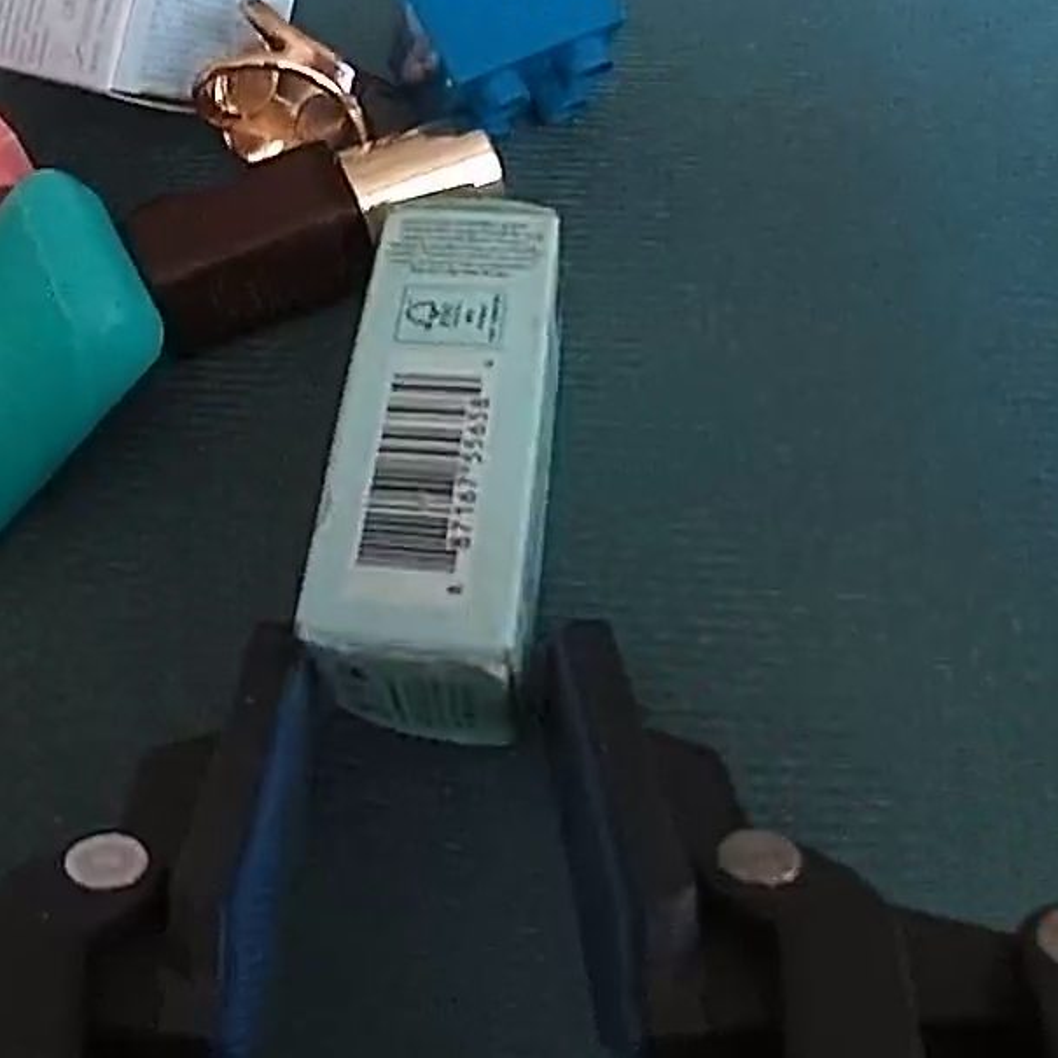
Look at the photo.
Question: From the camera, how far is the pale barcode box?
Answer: 0.121m

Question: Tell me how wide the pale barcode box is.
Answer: 0.025m

